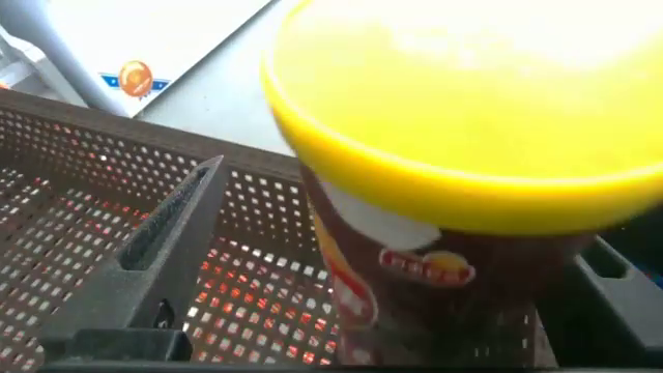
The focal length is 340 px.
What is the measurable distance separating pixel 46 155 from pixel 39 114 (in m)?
0.052

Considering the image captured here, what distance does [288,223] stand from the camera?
23.8cm

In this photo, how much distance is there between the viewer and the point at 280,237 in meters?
0.253

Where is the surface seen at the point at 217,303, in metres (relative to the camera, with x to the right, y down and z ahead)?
(-0.086, 0.083, 0.251)

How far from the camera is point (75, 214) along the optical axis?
1.016ft

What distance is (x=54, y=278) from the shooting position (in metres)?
0.276

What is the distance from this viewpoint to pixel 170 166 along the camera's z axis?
0.798ft

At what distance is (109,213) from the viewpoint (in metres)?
0.307

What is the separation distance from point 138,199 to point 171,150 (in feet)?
0.291

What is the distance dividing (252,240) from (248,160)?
0.256 feet

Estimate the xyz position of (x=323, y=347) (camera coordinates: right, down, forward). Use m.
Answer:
(-0.007, 0.104, 0.226)

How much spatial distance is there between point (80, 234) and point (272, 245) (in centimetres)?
17.9

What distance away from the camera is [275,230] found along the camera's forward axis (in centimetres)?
24.9

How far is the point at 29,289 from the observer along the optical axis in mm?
272

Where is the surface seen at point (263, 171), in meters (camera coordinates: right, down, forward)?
(-0.044, -0.011, 0.214)

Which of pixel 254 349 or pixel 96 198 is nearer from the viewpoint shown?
pixel 254 349

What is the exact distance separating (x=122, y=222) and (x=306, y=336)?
192 mm

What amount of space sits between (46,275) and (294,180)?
23.5 cm

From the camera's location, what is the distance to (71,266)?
28.0 centimetres
